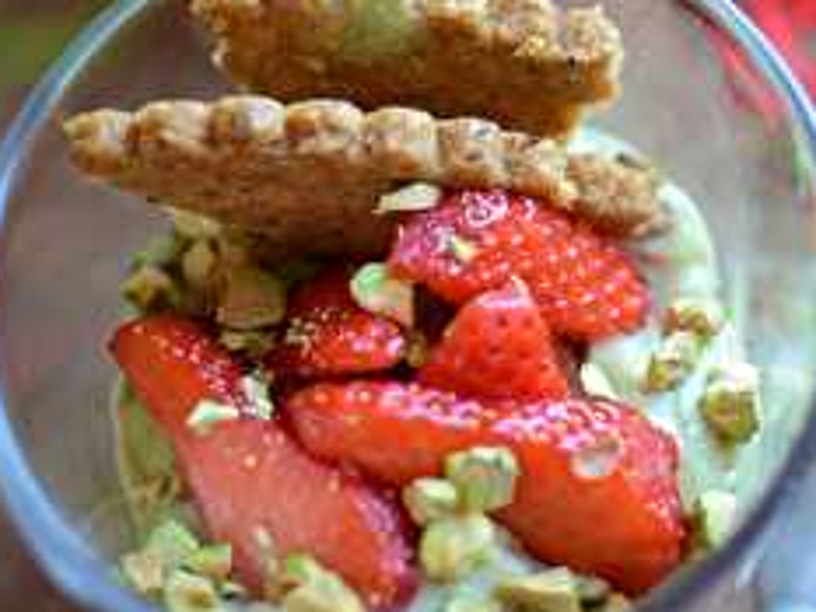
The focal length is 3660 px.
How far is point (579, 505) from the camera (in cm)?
33.2
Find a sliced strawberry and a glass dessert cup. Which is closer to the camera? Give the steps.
Sliced strawberry: pixel (555, 452), depth ≈ 33.3 cm
Glass dessert cup: pixel (660, 117), depth ≈ 37.4 cm
Comparison: 33.3 < 37.4
Closer to the camera: sliced strawberry
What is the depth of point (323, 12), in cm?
34.6
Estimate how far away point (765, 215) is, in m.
0.364
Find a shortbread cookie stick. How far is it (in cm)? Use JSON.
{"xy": [341, 169], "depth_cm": 33.9}
